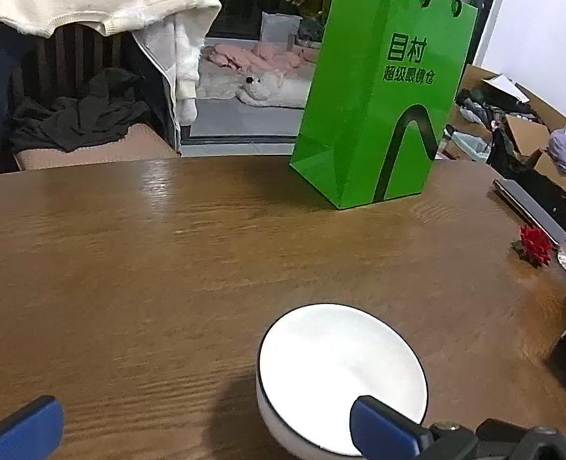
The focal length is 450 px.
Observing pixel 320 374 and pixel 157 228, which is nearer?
pixel 320 374

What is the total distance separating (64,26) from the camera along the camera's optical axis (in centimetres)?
96.2

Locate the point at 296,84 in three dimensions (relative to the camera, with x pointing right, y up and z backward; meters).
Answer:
(0.109, 0.920, -2.766)

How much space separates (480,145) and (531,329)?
197.9 cm

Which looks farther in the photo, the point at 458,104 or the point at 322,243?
the point at 458,104

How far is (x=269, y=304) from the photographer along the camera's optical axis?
384 mm

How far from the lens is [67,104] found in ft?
3.341

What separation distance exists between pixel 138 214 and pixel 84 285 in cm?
11.0

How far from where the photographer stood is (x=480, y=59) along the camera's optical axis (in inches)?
96.74

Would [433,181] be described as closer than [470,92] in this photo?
Yes

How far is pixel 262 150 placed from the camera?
7.385ft

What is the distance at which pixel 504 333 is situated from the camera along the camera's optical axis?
435mm

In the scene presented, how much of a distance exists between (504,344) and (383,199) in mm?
239

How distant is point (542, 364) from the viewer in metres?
0.414

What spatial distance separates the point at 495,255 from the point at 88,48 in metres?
1.039

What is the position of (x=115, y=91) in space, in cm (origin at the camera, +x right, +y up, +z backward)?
(-42.8, 37.7, -110.1)

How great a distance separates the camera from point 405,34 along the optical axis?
17.02 inches

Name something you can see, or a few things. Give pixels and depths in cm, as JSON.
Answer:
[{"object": "brown wooden table", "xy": [29, 297], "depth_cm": 32.2}]
